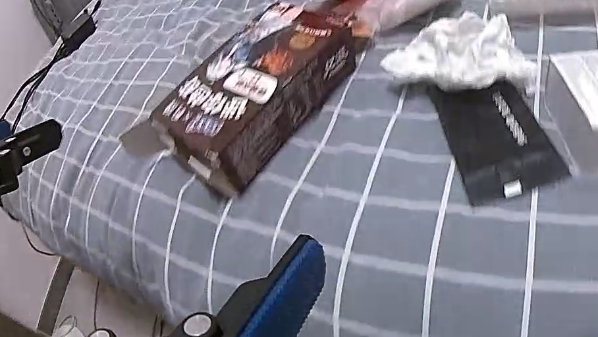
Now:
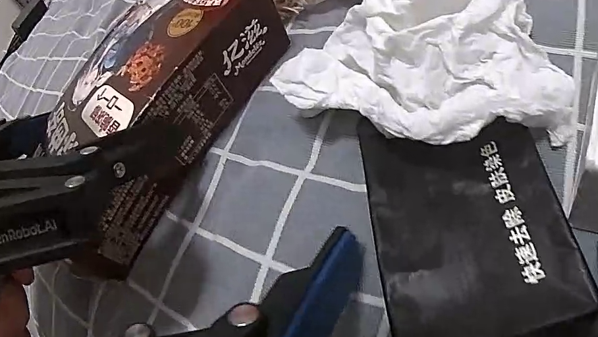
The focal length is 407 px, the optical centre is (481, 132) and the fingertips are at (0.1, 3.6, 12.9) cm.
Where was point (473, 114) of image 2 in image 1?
[489, 76]
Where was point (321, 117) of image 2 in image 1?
[403, 86]
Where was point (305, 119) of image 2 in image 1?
[394, 87]
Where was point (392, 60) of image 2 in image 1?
[449, 54]
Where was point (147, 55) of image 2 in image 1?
[278, 55]
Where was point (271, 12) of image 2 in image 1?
[351, 41]
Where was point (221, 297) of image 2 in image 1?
[350, 174]
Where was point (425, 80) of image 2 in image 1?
[465, 63]
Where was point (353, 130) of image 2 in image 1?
[423, 90]
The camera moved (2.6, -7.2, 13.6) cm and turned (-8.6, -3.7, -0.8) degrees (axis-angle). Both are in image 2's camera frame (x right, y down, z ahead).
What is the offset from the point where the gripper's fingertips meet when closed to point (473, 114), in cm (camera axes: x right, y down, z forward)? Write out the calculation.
Match in image 1: (489, 76)
Lens distortion: small
Corrected for the turn = (489, 76) rotated by (8.6, 3.7, 0.8) degrees = (517, 12)
Disparity in y = 12 - 114 = -102 px
Pixels from centre = 12 - 132 = -120 px
Depth = (focal length * move down - pixels from centre * move ahead) / disparity = (407 * (-7.2) - (-120) * 13.6) / (-102) = (-2930.4 - (-1632)) / (-102) = -1298.4 / (-102) = 12.7 cm
Right of the camera = (x - centre x) * depth / focal length = (473 - 481) * 12.7 / 407 = -0.2 cm
Down from the camera = (y - centre y) * depth / focal length = (114 - 132) * 12.7 / 407 = -0.6 cm
From the fingertips = (right, down, depth) - fingertips = (-0.2, -0.6, 12.7) - (0.1, 3.6, 12.9) = (-0.3, -4.2, -0.2) cm
Between the fingers? no
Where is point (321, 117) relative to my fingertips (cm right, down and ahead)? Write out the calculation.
Match in image 1: (403, 86)
Lens distortion: small
Corrected for the turn = (403, 86) rotated by (8.6, 3.7, 0.8) degrees = (429, 22)
Disparity in x = 429 - 321 = 108 px
Pixels from centre = 429 - 481 = -52 px
Depth = (focal length * move right - pixels from centre * move ahead) / disparity = (407 * 2.6 - (-52) * 13.6) / 108 = (1058.2 - (-707.2)) / 108 = 1765.4 / 108 = 16.3 cm
Right of the camera ≈ -6.8 cm
Down from the camera ≈ -0.6 cm
From the fingertips = (right, down, depth) - fingertips = (-6.8, -0.6, 16.3) - (0.1, 3.6, 12.9) = (-6.9, -4.2, 3.4) cm
Between the fingers? no
